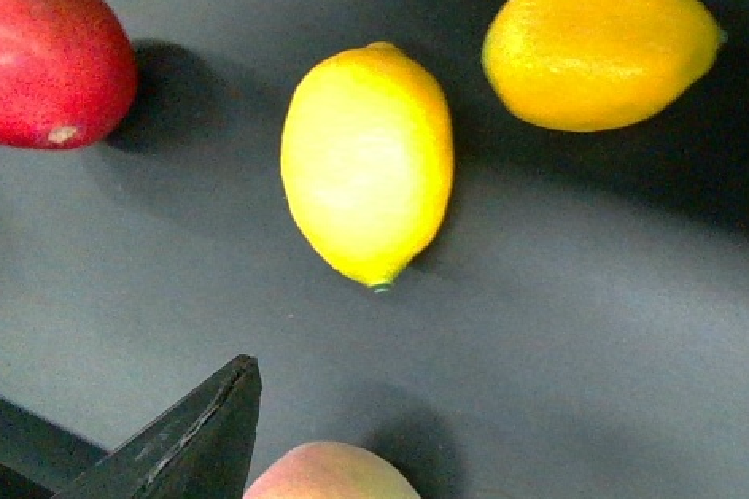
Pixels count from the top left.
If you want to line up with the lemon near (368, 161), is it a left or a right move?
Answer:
Going by the photo, left.
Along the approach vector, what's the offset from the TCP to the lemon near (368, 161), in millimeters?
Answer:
Approx. 128 millimeters.
